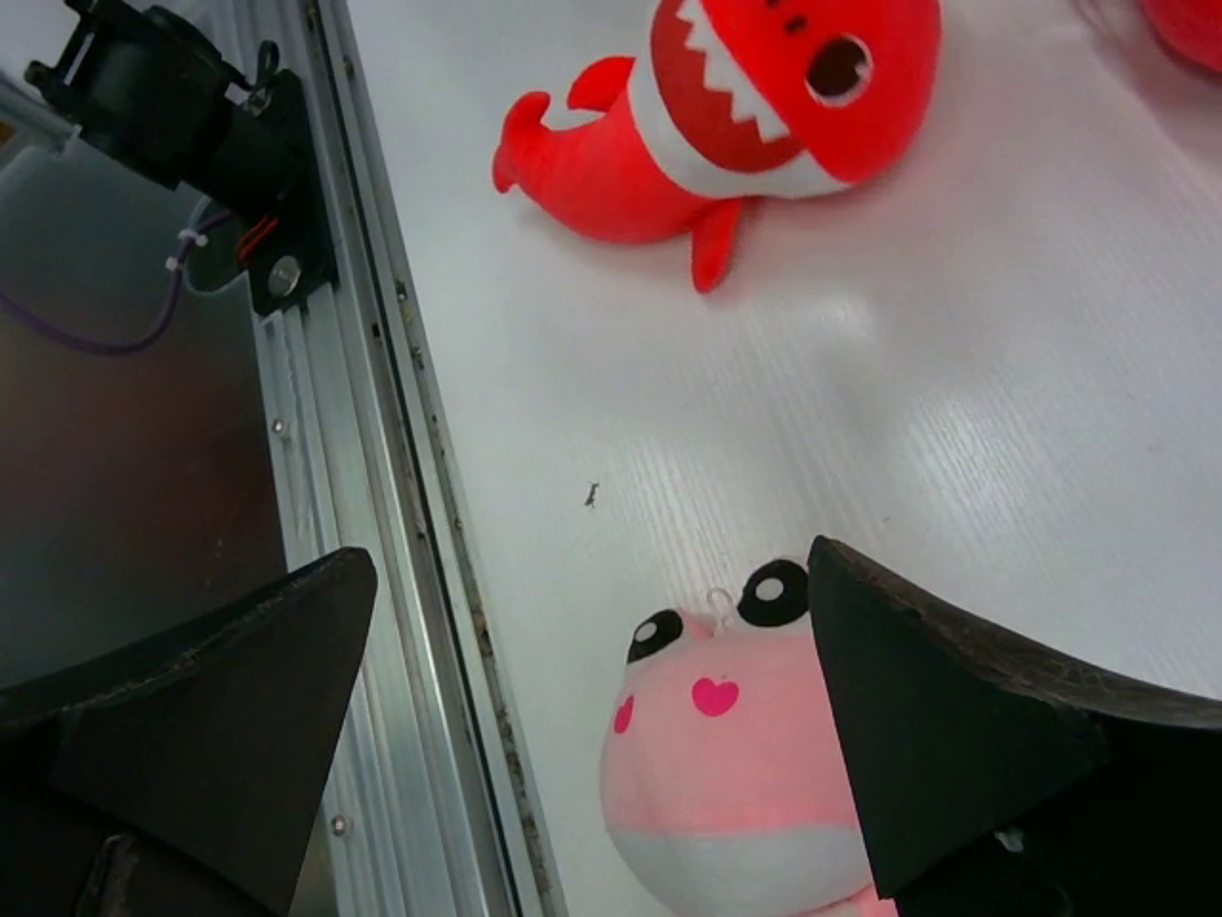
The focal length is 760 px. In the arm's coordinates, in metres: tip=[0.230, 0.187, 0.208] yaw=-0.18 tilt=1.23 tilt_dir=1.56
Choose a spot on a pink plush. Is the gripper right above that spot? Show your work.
Pink plush: at (728, 801)
Going straight down, the gripper lands at: (759, 625)
Error right in the picture ≈ -0.009 m
Error up in the picture ≈ -0.056 m
Picture right, in the arm's axes = (cos(yaw), sin(yaw)) = (cos(-0.18), sin(-0.18)) = (0.984, -0.179)
Picture up, in the arm's axes = (-sin(yaw), cos(yaw)) = (0.179, 0.984)
Move = error right × picture right + error up × picture up = -0.009 × (0.984, -0.179) + (-0.056) × (0.179, 0.984) = (-0.019, -0.053) m
New position = tip + move = (0.230, 0.187) + (-0.019, -0.053) = (0.211, 0.134) m
Distance to move = √((-0.019)² + (-0.053)²) = 0.056 m
Lined up (within 0.02 m)? 0.056 ≥ 0.02, so no
